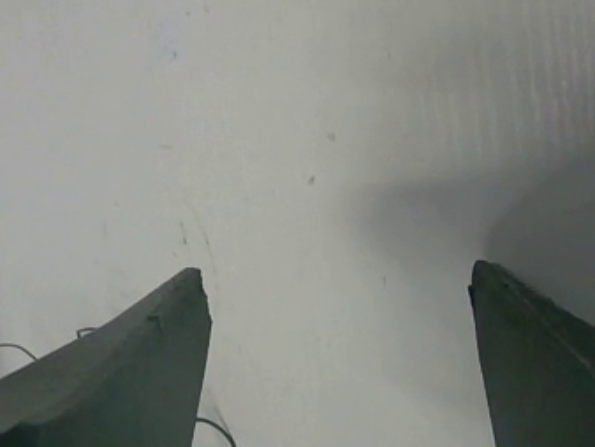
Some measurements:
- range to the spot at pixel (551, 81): 0.129m
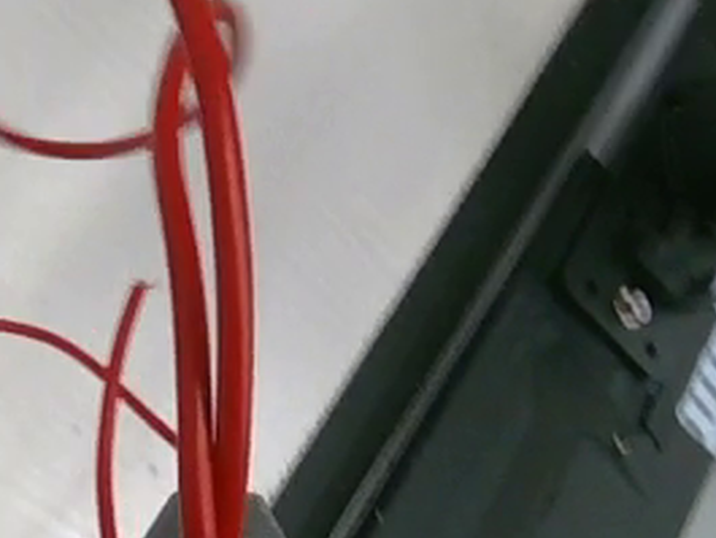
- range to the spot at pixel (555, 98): 0.461m
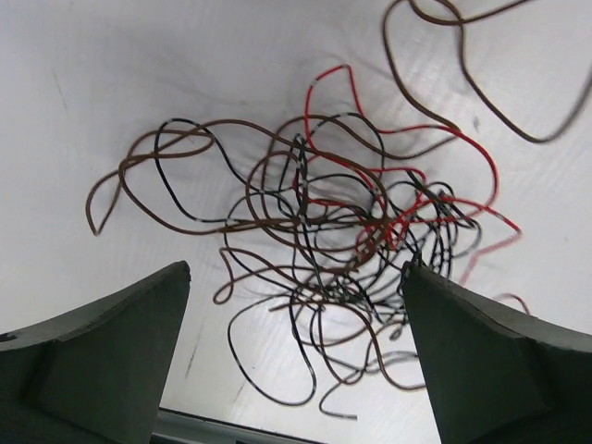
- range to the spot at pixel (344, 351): 0.244m
